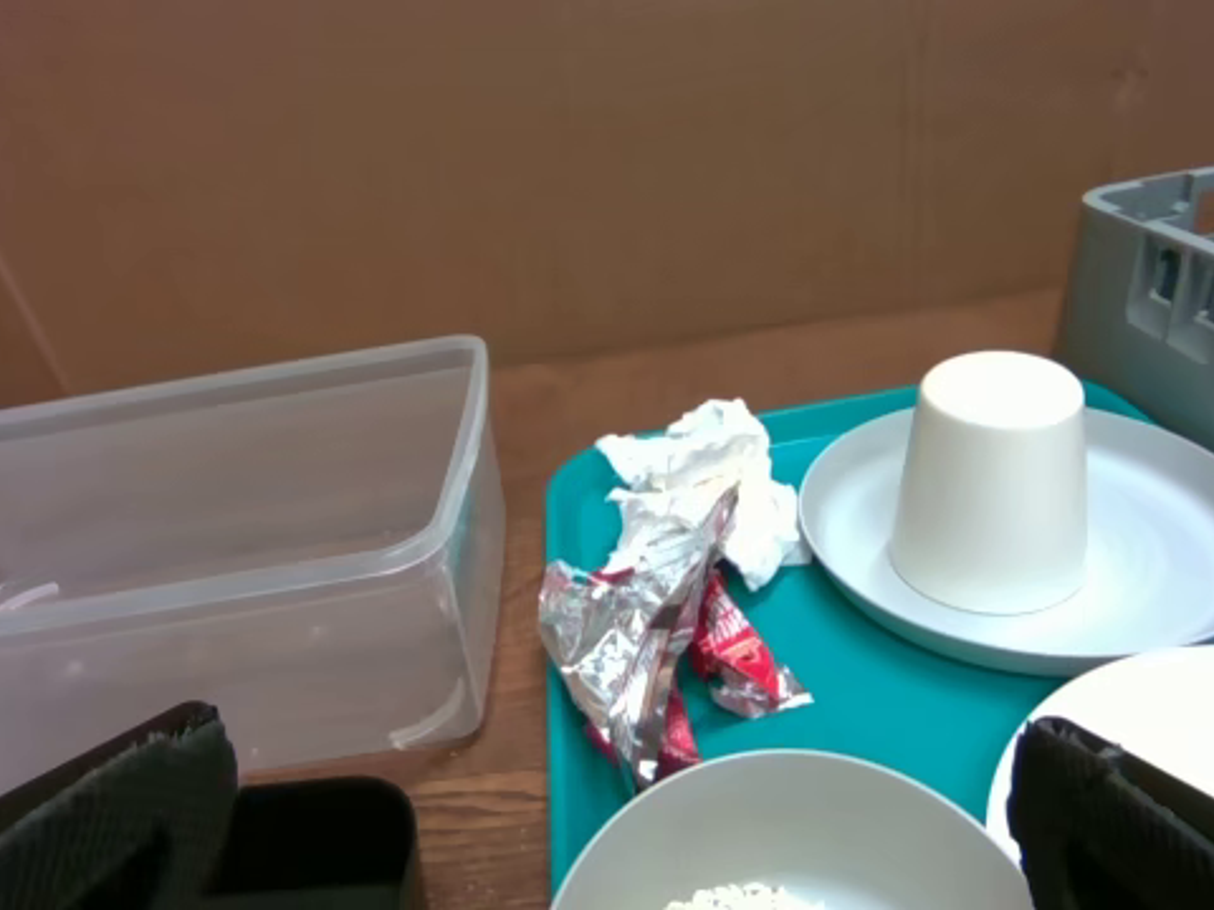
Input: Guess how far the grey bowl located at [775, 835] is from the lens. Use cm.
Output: 23.0 cm
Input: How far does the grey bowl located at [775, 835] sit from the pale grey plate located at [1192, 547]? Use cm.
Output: 23.3 cm
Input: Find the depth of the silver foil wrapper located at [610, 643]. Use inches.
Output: 11.3 in
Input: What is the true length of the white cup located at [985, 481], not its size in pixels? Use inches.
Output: 4.0 in
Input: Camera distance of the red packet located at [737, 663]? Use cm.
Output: 30.2 cm
